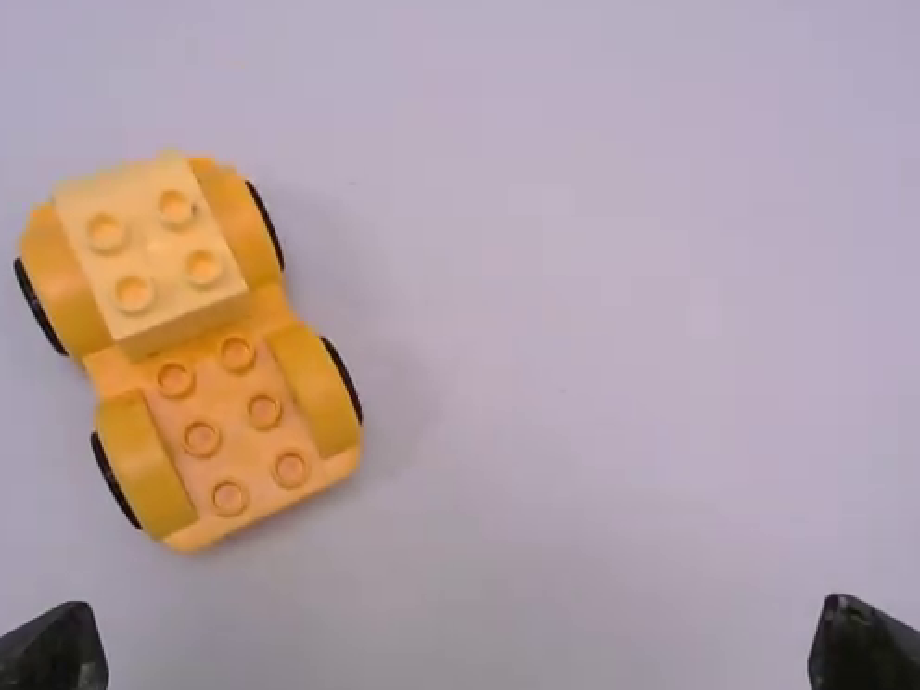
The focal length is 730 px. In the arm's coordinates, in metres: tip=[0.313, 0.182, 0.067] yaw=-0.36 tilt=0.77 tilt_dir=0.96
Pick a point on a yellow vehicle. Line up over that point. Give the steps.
Yellow vehicle: at (203, 357)
Where the gripper would land: (368, 614)
Error right in the image: about -0.046 m
Error up in the image: about 0.062 m
Image right, in the arm's axes = (cos(yaw), sin(yaw)) = (cos(-0.36), sin(-0.36)) = (0.936, -0.352)
Image up, in the arm's axes = (-sin(yaw), cos(yaw)) = (0.352, 0.936)
Move = error right * image right + error up * image up = -0.046 * (0.936, -0.352) + 0.062 * (0.352, 0.936) = (-0.021, 0.074) m
Target = tip + move = (0.313, 0.182) + (-0.021, 0.074) = (0.292, 0.256) m
Distance to move = sqrt((-0.021)^2 + 0.074^2) = 0.077 m
Lined up already (within 0.02 m)? 0.077 >= 0.02, so no
